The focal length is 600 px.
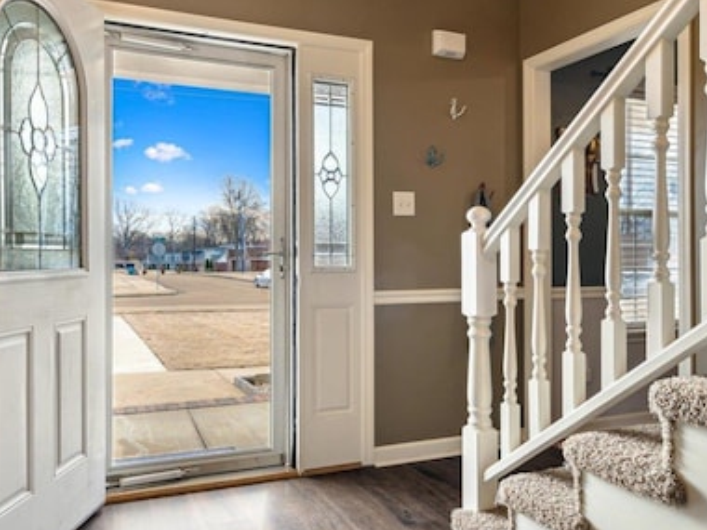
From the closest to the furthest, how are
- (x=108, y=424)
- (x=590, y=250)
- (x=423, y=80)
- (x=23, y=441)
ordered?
1. (x=23, y=441)
2. (x=108, y=424)
3. (x=423, y=80)
4. (x=590, y=250)

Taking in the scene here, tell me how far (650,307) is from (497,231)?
490mm

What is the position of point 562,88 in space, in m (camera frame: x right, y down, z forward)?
(1.22, -1.04, 3.61)

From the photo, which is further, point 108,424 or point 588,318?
point 588,318

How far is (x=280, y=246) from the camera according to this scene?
2.81 m

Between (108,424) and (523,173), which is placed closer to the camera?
(108,424)

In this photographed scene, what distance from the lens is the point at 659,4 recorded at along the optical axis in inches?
97.0

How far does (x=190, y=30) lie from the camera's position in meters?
2.53

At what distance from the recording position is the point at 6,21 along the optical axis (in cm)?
178

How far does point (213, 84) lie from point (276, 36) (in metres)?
0.44

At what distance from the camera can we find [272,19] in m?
2.67

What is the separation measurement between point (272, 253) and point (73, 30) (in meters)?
1.24

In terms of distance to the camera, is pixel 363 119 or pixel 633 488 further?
pixel 363 119

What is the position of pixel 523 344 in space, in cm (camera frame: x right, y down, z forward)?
(87, 41, 317)

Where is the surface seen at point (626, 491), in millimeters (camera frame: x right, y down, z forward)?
(605, 506, 1395)

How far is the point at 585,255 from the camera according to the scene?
3622 millimetres

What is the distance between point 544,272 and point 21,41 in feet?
5.80

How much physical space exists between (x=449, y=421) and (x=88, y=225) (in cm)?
196

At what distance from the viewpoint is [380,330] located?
2.92 m

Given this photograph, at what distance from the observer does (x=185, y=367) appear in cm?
343

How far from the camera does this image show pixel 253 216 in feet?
9.60

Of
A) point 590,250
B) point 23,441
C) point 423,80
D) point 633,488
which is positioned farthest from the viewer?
point 590,250

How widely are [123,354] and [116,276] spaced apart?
516 mm
